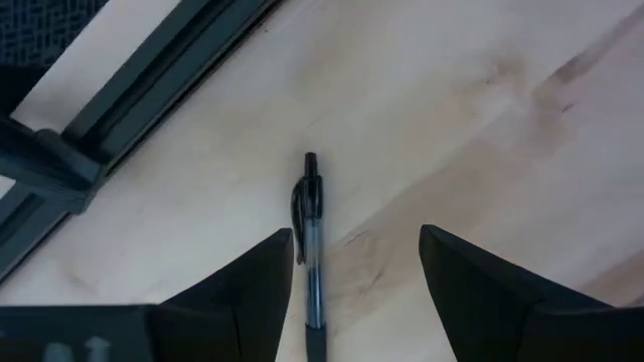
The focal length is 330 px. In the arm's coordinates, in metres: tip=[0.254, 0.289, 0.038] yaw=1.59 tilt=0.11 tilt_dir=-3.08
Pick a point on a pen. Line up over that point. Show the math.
Pen: at (309, 231)
Going straight down, the gripper lands at: (347, 202)
Gap right in the picture ≈ -0.018 m
Gap up in the picture ≈ -0.014 m
Picture right, in the arm's axes = (cos(yaw), sin(yaw)) = (cos(1.59), sin(1.59)) = (-0.019, 1.000)
Picture up, in the arm's axes = (-sin(yaw), cos(yaw)) = (-1.000, -0.019)
Move = gap right × picture right + gap up × picture up = -0.018 × (-0.019, 1.000) + (-0.014) × (-1.000, -0.019) = (0.014, -0.018) m
Goal = tip + move = (0.254, 0.289) + (0.014, -0.018) = (0.268, 0.271) m
Distance to move = √(0.014² + (-0.018)²) = 0.023 m
Lined up to begin with (within 0.02 m)? 0.023 ≥ 0.02, so no
